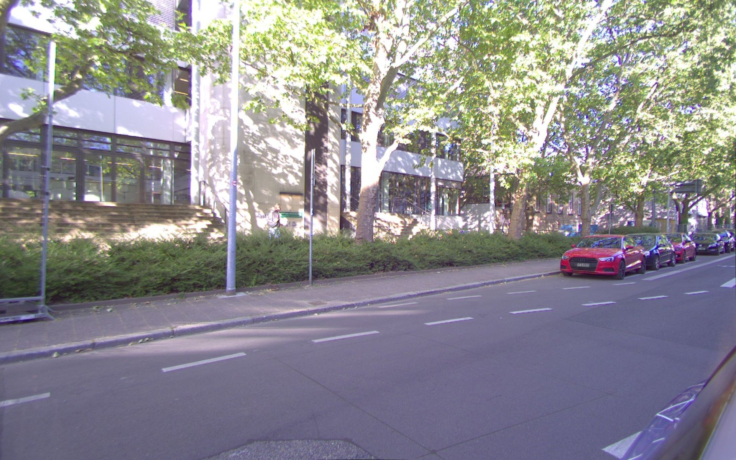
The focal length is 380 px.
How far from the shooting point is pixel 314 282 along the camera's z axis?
369 inches

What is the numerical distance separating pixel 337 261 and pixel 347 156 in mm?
12198

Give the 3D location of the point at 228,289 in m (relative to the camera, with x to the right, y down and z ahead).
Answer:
(-2.81, 1.29, 7.95)

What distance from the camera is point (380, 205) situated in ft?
93.9

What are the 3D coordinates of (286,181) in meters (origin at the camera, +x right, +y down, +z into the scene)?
(-3.59, -1.98, 17.95)

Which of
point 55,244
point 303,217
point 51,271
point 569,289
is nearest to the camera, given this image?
point 51,271

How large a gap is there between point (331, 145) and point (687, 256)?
18221 millimetres

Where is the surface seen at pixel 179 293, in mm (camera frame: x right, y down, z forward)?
(-3607, 1297, 7500)

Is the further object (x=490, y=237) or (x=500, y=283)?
(x=490, y=237)

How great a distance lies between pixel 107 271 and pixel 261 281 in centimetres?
296

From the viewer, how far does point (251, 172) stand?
55.2 ft

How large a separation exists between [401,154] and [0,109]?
22745mm

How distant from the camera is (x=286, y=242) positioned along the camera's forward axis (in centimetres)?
1000

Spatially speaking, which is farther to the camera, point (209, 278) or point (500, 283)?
point (500, 283)

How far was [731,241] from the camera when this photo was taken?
2733 cm

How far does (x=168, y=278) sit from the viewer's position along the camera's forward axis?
7.46 meters

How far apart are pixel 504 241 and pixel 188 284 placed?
12913 millimetres

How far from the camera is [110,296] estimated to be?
6.88m

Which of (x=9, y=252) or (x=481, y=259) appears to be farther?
(x=481, y=259)

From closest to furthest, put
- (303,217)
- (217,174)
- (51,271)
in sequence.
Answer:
1. (51,271)
2. (217,174)
3. (303,217)

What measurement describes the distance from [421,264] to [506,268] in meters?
3.51

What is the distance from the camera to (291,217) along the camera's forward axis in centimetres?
1810

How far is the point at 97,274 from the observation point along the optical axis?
6.77 metres
